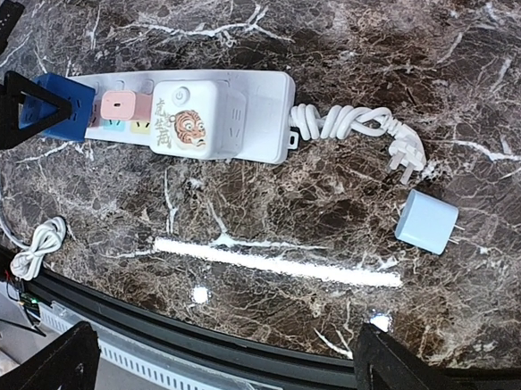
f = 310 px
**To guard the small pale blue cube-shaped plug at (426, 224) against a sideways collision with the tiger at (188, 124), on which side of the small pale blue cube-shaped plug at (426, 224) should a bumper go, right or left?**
left

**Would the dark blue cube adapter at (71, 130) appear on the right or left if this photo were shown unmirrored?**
left

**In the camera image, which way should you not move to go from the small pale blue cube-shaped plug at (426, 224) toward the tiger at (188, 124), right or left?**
right

